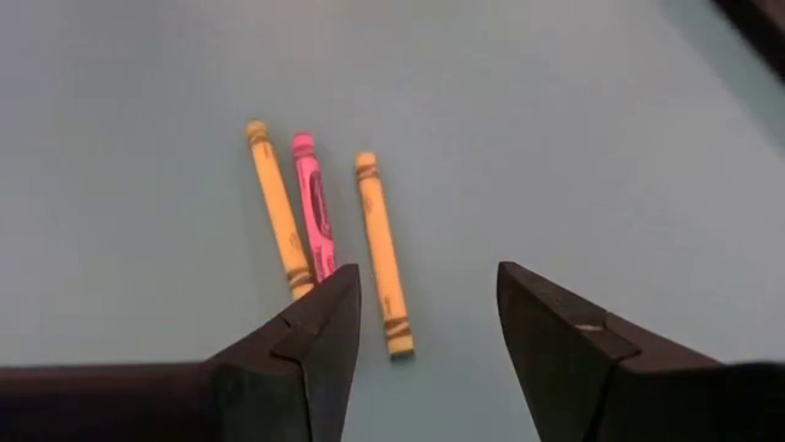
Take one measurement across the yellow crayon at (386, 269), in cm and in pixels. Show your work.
Physical size ≈ 7.8 cm
Edges: (365, 152), (402, 355)
Apparent size = sqrt((402 - 365)^2 + (355 - 152)^2) = 206 px
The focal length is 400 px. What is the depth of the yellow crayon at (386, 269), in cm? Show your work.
Distance from the camera = focal length * physical size / apparent size = 400 * 7.8 / 206 = 15.1 cm
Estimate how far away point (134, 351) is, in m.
0.13
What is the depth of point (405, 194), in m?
0.16
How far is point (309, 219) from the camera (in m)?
0.15
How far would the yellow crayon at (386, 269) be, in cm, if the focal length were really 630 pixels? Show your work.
Distance from the camera = focal length * physical size / apparent size = 630 * 7.8 / 206 = 23.9 cm
